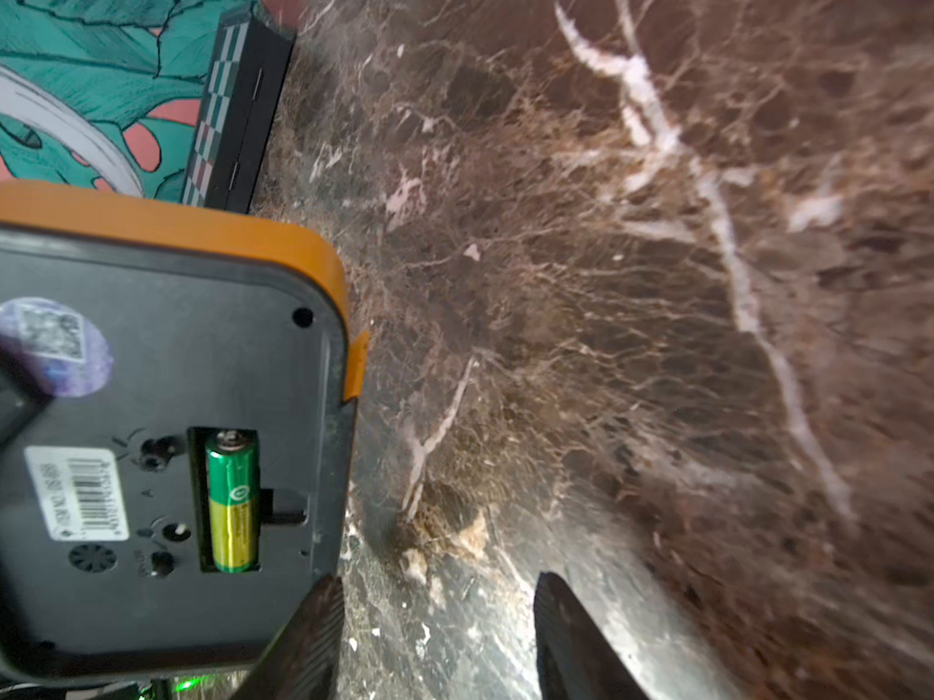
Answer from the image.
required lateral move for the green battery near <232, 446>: left
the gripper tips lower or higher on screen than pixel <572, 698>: higher
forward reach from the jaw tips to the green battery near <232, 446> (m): 0.017
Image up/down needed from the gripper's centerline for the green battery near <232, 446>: up
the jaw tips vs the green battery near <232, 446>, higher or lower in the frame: lower
